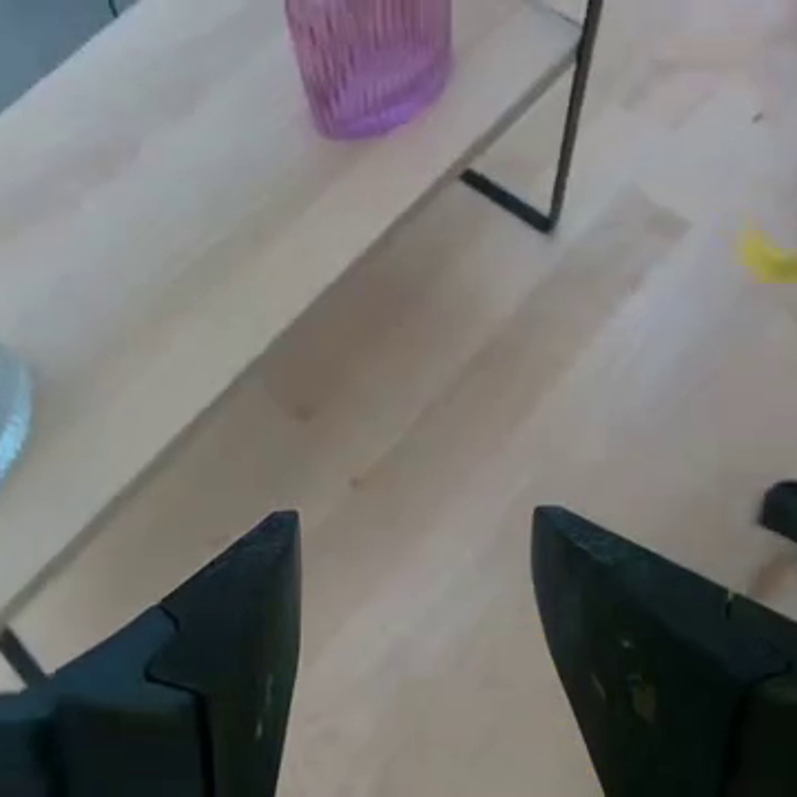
How far does the pink vase sit from the gripper fingertips? Reply in plain English.
=> 237 mm from the fingertips.
